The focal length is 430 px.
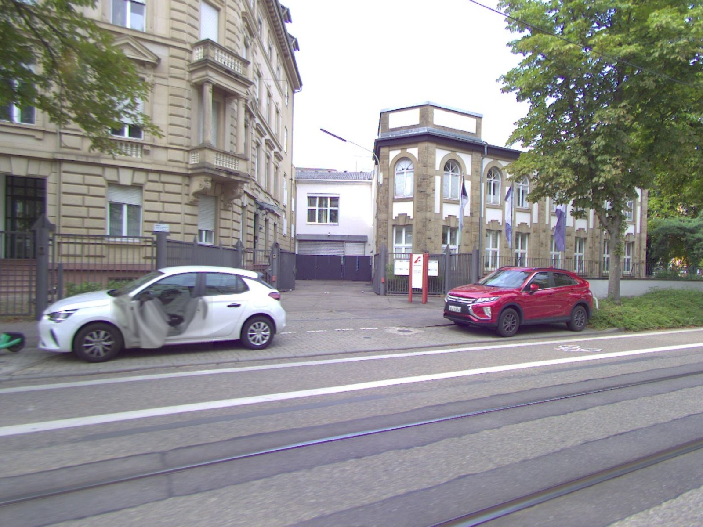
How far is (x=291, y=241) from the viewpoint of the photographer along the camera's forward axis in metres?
39.3

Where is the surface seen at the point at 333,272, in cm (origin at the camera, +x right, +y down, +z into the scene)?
(-147, 68, 3624)

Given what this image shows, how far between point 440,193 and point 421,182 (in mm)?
1508

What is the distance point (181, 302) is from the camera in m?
7.32

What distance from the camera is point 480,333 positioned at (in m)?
10.1

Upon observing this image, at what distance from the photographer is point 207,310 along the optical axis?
7536 mm

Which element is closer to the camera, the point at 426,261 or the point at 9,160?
the point at 9,160

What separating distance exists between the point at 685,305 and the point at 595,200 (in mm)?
5006

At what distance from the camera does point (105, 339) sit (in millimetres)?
6834

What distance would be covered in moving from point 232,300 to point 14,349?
3.48m

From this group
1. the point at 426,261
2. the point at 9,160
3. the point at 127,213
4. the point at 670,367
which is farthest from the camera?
the point at 426,261

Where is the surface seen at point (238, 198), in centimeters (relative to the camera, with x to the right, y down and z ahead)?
(-531, -294, 2041)

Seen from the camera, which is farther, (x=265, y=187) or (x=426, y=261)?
(x=265, y=187)

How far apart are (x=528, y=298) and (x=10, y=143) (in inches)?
661

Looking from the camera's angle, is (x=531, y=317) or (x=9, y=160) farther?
(x=9, y=160)

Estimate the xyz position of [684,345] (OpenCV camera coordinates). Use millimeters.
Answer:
(6716, 1596, 8605)

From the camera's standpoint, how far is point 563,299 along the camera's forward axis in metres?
11.3

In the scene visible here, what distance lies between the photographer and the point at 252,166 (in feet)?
81.6

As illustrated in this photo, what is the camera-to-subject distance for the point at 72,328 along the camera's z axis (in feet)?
22.2

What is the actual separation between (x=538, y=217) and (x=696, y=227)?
18.2 m

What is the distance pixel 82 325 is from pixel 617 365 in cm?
825

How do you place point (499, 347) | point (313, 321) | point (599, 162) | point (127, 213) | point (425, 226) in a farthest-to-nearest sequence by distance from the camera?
1. point (425, 226)
2. point (127, 213)
3. point (599, 162)
4. point (313, 321)
5. point (499, 347)

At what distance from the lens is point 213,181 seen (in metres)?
18.2
